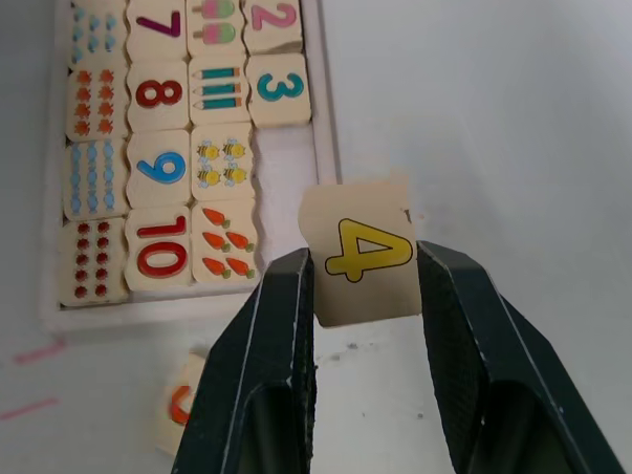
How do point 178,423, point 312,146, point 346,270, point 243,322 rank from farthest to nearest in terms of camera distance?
point 312,146 > point 178,423 > point 346,270 > point 243,322

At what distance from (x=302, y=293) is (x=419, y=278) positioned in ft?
0.11

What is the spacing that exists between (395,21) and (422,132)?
6.1cm

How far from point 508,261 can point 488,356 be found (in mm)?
132

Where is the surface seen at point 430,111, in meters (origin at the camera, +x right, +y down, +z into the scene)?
(0.054, -0.060, 0.194)

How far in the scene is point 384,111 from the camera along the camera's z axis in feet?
0.63

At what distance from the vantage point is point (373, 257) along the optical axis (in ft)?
0.33

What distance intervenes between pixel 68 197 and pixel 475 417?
18.1cm

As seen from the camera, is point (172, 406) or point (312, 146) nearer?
point (172, 406)

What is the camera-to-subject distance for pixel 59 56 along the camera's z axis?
0.636ft

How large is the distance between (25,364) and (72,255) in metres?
0.05

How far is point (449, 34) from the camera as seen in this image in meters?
0.20

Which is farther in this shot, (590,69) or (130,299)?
(590,69)

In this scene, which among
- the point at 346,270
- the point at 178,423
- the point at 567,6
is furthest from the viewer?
the point at 567,6

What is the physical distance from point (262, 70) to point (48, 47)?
0.10 meters

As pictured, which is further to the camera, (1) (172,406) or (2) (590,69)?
(2) (590,69)

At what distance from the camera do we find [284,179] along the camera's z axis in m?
0.18

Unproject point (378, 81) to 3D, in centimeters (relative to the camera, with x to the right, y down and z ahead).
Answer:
(3.0, -7.5, 19.6)

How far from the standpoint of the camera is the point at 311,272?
96 millimetres

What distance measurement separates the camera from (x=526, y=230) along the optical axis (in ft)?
0.60

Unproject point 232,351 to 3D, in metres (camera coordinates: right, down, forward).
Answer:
(-0.013, 0.018, 0.066)

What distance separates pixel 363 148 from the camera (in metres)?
0.19

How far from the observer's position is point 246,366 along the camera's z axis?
64mm
